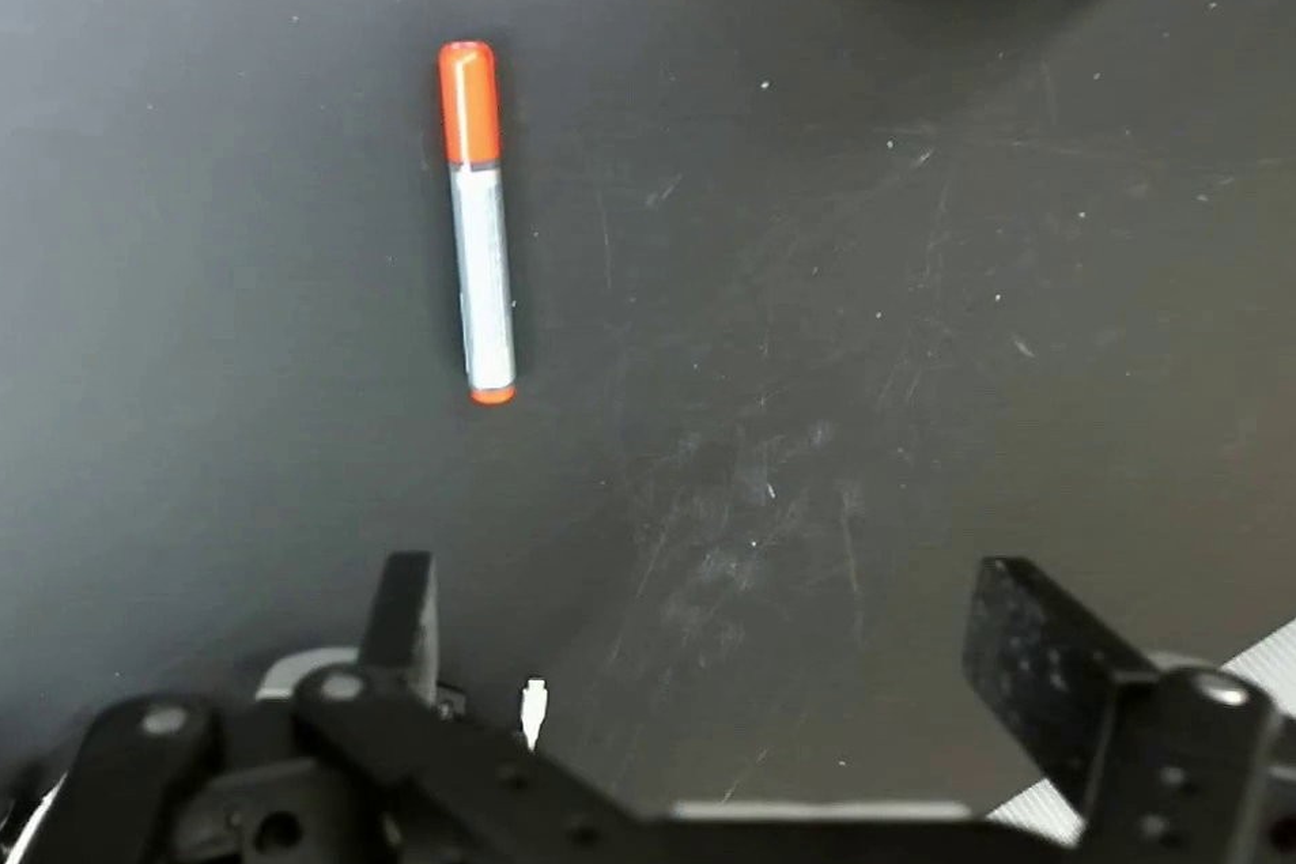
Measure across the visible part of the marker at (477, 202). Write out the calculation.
Real span ≈ 13.0 cm
Endpoints: (466, 41), (491, 404)
Span in pixels = √((491 - 466)² + (404 - 41)²) = 364 px
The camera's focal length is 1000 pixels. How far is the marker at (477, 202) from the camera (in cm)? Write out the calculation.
Distance = focal length · real span / span in pixels = 1000 · 13.0 / 364 = 35.7 cm
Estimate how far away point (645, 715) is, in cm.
52.3
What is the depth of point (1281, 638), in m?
0.609
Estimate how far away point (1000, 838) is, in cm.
9.4
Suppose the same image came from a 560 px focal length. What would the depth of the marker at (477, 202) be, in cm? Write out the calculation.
Distance = focal length · real span / span in pixels = 560 · 13.0 / 364 = 20.0 cm
